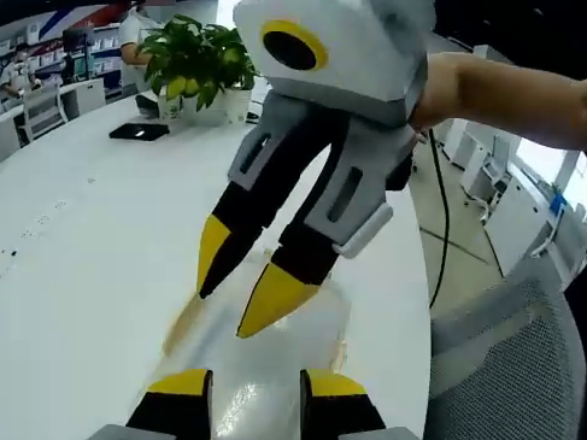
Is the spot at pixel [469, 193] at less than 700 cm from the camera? yes
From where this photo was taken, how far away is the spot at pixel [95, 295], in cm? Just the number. 20.7
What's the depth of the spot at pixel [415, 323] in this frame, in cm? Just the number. 27.5
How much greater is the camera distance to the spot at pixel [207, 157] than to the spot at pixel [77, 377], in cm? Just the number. 35.6
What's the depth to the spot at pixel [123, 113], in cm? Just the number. 70.7
